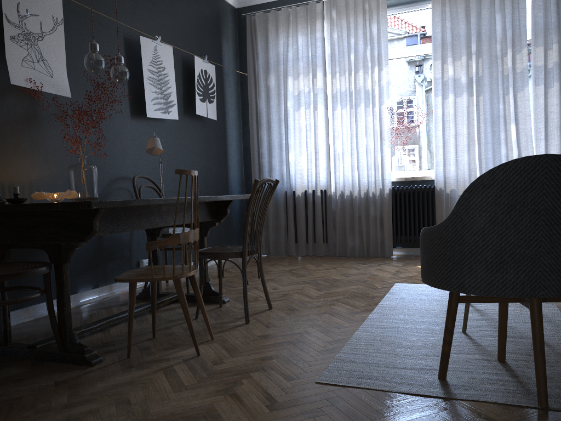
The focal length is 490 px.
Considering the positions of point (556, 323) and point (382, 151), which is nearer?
point (556, 323)

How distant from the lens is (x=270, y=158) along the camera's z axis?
18.3ft

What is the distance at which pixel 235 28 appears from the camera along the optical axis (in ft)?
19.0

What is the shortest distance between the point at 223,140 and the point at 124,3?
1845 mm

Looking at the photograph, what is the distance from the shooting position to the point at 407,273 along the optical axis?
4102mm

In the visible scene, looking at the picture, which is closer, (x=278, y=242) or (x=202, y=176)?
(x=202, y=176)

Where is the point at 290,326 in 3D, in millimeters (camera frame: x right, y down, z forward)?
(52, 587, 2636)

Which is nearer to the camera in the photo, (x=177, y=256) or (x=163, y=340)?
(x=163, y=340)

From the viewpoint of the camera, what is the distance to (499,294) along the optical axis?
5.22 ft

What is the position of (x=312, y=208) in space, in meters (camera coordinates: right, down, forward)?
(0.35, -0.11, 5.44)

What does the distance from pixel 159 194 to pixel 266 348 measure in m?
2.18

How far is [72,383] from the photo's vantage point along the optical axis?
1.94 meters

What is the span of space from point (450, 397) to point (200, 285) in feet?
5.34

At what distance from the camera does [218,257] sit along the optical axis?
2.78 metres

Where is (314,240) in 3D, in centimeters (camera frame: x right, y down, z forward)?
(38, 25, 546)

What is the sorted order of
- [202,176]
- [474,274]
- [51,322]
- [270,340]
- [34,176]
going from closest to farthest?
[474,274], [51,322], [270,340], [34,176], [202,176]

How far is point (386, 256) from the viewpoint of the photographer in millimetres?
5114

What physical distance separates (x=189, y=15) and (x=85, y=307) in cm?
308

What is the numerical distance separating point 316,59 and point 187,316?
3.89m

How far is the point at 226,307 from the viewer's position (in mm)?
3150

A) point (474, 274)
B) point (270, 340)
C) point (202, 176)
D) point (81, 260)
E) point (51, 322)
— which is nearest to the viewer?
point (474, 274)

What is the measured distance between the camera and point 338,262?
16.0 feet

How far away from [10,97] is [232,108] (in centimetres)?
297
